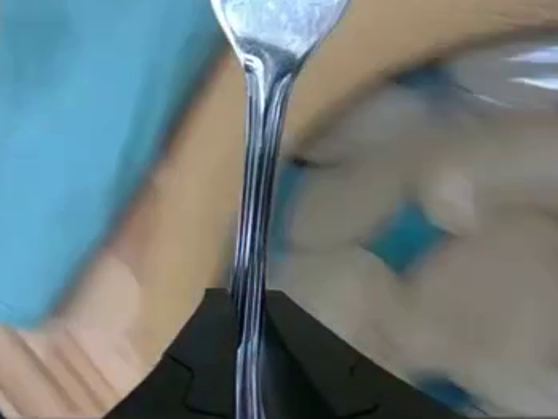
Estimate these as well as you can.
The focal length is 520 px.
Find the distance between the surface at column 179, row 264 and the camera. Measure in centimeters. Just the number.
24.1

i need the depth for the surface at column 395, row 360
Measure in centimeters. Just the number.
19.7

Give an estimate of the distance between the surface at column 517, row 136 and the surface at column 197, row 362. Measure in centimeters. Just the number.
14.6

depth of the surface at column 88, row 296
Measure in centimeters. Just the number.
26.8

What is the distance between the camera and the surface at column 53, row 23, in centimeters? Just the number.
25.3

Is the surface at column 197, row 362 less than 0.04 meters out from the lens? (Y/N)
N.

